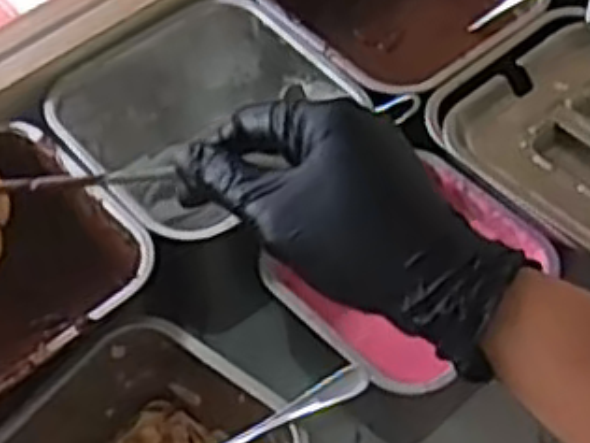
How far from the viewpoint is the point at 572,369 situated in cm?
36.7

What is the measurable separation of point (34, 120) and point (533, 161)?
0.836 feet

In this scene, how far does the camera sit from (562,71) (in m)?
0.59

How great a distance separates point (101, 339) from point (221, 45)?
0.682 feet

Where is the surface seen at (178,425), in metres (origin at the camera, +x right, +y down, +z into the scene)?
(-0.059, 0.102, 0.549)

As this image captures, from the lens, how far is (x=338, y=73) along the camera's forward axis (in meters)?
0.59

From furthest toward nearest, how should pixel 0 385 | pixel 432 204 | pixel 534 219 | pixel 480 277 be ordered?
pixel 534 219, pixel 0 385, pixel 432 204, pixel 480 277

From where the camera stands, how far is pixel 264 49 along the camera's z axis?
2.064 feet

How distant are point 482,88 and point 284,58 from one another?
114 mm

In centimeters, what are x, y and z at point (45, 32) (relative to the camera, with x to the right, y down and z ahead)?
(-13.1, -9.9, 58.7)

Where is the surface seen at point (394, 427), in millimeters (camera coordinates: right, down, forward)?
(53, 108, 573)

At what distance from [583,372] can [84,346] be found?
233 millimetres

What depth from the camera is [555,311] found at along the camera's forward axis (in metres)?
0.37

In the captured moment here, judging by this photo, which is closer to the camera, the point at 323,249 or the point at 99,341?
the point at 323,249

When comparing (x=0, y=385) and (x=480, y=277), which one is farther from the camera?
(x=0, y=385)

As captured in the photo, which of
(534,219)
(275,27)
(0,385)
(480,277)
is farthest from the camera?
(275,27)

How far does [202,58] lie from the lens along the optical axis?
2.081ft

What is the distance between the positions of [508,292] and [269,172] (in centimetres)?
9.4

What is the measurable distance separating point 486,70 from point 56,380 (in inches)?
10.75

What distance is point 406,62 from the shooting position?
62.9cm

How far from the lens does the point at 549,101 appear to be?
0.58 metres

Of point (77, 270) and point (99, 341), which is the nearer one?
point (99, 341)

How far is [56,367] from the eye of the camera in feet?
1.62
